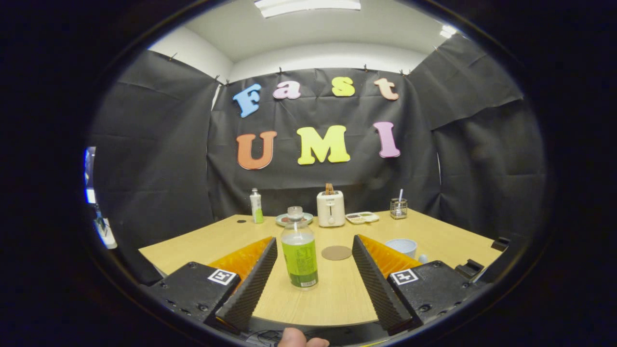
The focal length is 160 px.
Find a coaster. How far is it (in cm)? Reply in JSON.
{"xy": [336, 252], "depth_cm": 40.9}
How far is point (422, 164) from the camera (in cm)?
90.3
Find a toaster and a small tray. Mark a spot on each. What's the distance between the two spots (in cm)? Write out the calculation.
Toaster: at (330, 208), depth ≈ 68.1 cm
Small tray: at (362, 217), depth ≈ 72.6 cm
Gap in the image plane ≈ 18.3 cm
Depth gap = 72.6 − 68.1 = 4.5 cm
Total distance = √(gap in the image plane² + depth gap²) = √(18.3² + 4.5²) = 18.8 cm
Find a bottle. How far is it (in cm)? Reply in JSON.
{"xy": [299, 254], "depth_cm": 22.6}
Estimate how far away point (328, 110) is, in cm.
102.9
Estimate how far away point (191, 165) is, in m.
0.837
